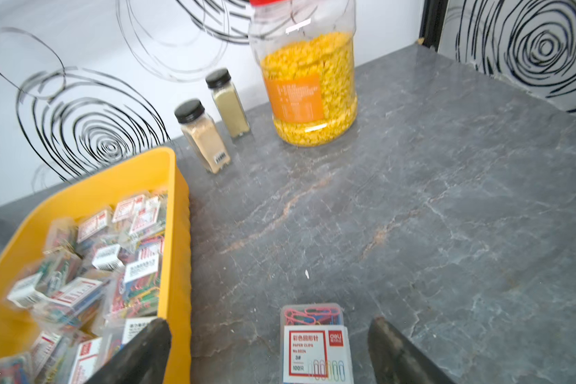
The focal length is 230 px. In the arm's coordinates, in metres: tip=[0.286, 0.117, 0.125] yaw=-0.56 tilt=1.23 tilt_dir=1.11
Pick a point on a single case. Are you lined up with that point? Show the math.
Single case: at (316, 352)
Where the gripper would land if it went straight down: (308, 372)
Gap right in the image ≈ 0.008 m
Gap up in the image ≈ 0.011 m
Image right, in the arm's axes = (cos(yaw), sin(yaw)) = (cos(-0.56), sin(-0.56)) = (0.847, -0.531)
Image up, in the arm's axes = (-sin(yaw), cos(yaw)) = (0.531, 0.847)
Move = gap right × image right + gap up × image up = 0.008 × (0.847, -0.531) + 0.011 × (0.531, 0.847) = (0.013, 0.005) m
Goal = tip + move = (0.286, 0.117) + (0.013, 0.005) = (0.299, 0.122) m
Length of the move = √(0.013² + 0.005²) = 0.014 m
Lined up (within 0.02 m)? 0.014 < 0.02, so yes
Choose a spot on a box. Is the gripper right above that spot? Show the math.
Box: at (180, 242)
Where the gripper would land if it went straight down: (308, 372)
Gap right in the image ≈ -0.131 m
Gap up in the image ≈ 0.116 m
Image right, in the arm's axes = (cos(yaw), sin(yaw)) = (cos(-0.56), sin(-0.56)) = (0.847, -0.531)
Image up, in the arm's axes = (-sin(yaw), cos(yaw)) = (0.531, 0.847)
Move = gap right × image right + gap up × image up = -0.131 × (0.847, -0.531) + 0.116 × (0.531, 0.847) = (-0.049, 0.168) m
Goal = tip + move = (0.286, 0.117) + (-0.049, 0.168) = (0.237, 0.285) m
Length of the move = √((-0.049)² + 0.168²) = 0.175 m
Lined up (within 0.02 m)? 0.175 ≥ 0.02, so no
